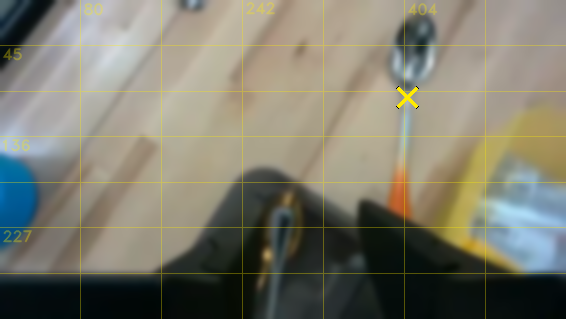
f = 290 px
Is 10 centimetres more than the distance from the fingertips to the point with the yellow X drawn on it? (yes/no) No.
